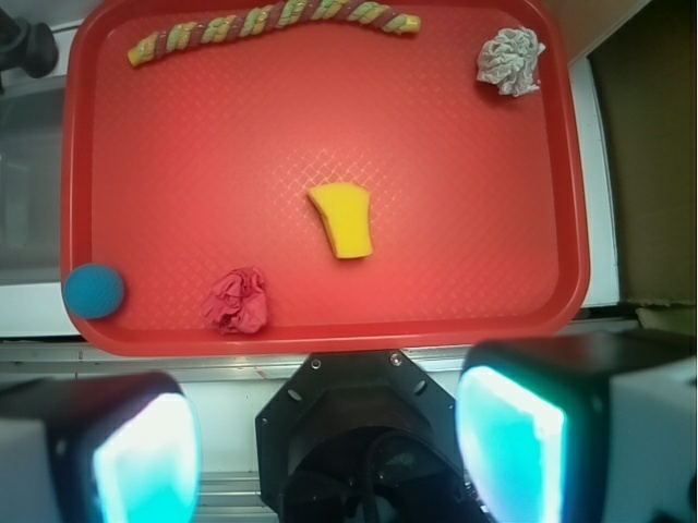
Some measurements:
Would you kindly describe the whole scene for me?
A tray holds a handful of small, separate items with plenty of empty space between them. Below it are dark mechanical parts, with bright cyan light glowing on both sides. There is a brown surface to the right and a grey bin-like area to the left.
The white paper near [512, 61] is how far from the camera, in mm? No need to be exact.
255 mm.
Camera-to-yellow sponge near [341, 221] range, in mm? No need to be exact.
272 mm.
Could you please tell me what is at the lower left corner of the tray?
A blue textured ball.
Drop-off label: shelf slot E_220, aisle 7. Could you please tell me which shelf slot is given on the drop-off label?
Shelf slot E_220.
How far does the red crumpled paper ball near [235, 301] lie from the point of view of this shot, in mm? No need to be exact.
262 mm.
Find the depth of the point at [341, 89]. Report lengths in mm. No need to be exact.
291 mm.
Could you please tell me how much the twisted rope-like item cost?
I'm afraid the photo can't show what it cost.
